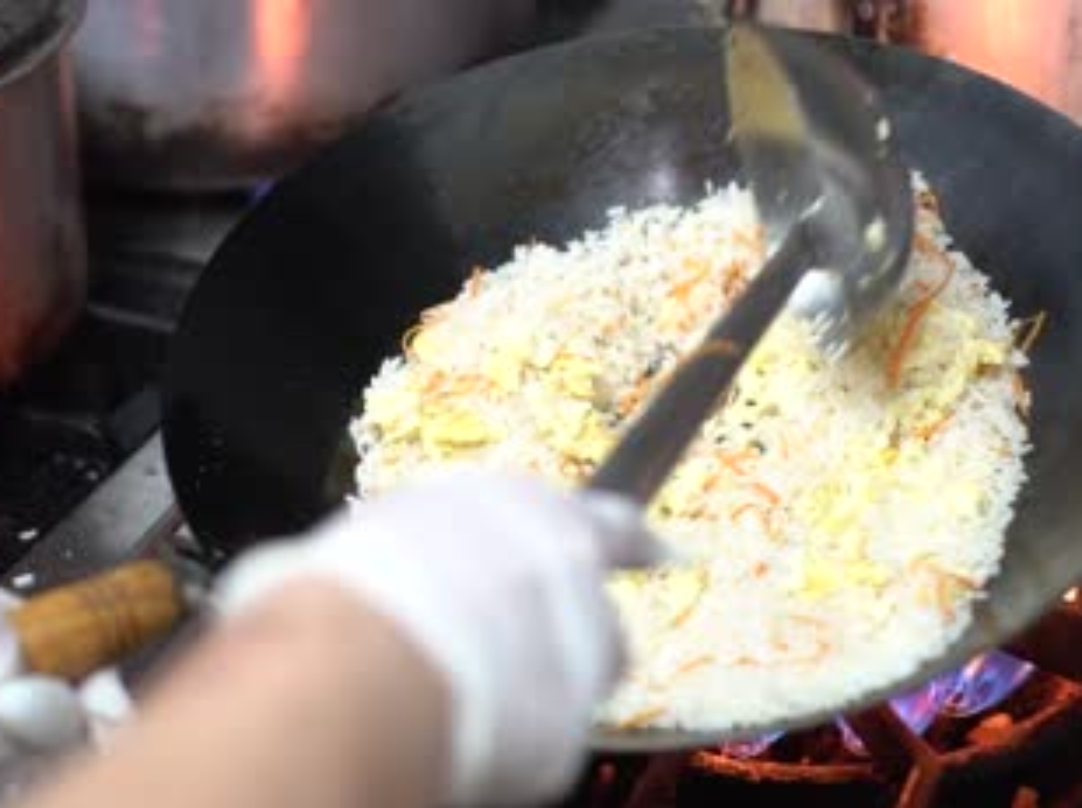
**Which is the far one, the pot handle at pixel 68,627 or the wok at pixel 642,155?**
the wok

**Tell me the distance from the camera to the metal spatula at pixel 803,222. No need to be exact.**
approximately 1.3 m

**How far from the camera would you say point 985,145 is? No need to be exact.**
approximately 1.3 m

**What is the depth value of point 975,194? No need to be exact.**
approximately 1.4 m

**Would you say point 15,473 lies more than 1 m from where the camera is? (Y/N)**
Y

**Point 183,764 — depth? No need to be exact.**
approximately 0.8 m

**Measure the straight-line distance from the pot handle at pixel 68,627 to the wok at pixel 642,155. No need to be exact.**
approximately 0.5 m

